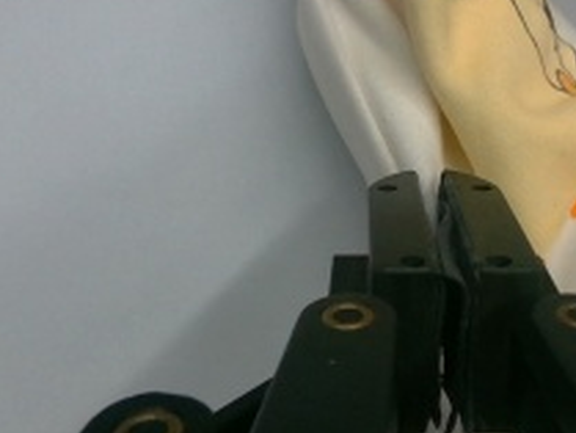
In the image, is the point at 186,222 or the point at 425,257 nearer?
the point at 425,257

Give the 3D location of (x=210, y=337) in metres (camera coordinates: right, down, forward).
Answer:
(-0.015, 0.025, 0.127)

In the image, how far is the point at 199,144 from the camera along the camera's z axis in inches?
5.73

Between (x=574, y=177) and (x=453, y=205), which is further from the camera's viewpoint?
(x=574, y=177)

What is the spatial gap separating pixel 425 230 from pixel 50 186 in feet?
0.287

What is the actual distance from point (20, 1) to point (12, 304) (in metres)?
0.077

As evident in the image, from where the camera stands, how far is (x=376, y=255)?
86mm

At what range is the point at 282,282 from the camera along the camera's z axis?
0.433 ft

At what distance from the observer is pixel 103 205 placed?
0.455 ft

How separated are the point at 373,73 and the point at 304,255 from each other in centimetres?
4.3

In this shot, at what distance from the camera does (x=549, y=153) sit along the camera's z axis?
0.119 meters

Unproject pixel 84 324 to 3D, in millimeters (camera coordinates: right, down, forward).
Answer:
(-40, 22, 128)

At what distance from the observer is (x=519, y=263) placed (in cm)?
7.8

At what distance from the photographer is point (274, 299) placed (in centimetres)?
13.0

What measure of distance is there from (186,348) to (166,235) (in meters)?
0.025

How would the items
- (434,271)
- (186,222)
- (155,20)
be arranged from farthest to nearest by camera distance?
(155,20) > (186,222) > (434,271)

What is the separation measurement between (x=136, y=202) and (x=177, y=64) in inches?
1.49

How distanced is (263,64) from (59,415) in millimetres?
92

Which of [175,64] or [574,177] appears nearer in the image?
[574,177]

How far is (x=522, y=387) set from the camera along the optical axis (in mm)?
76

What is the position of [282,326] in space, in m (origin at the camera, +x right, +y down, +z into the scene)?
(-0.001, 0.023, 0.128)

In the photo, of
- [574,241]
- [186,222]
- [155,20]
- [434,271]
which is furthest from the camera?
[155,20]

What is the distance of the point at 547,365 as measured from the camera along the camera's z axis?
0.215 ft
